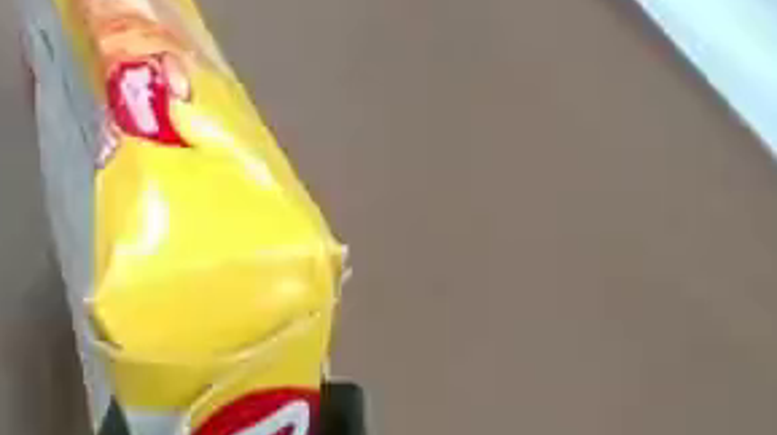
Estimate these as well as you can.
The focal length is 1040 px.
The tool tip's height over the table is 0.164 m.
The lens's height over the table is 0.310 m.
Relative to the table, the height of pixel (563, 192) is 0.000 m.
